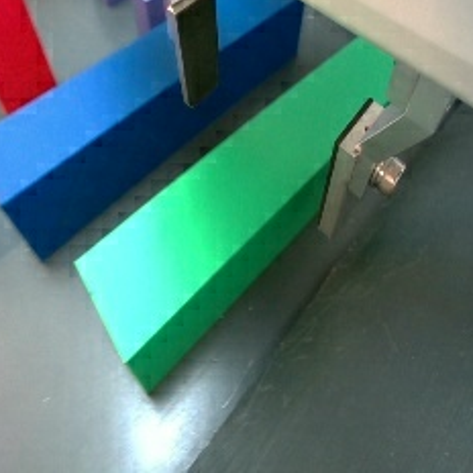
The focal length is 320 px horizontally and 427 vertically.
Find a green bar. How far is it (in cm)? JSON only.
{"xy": [160, 282], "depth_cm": 11.8}
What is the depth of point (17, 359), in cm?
13.9
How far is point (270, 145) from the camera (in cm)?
15.0
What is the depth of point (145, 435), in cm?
12.9
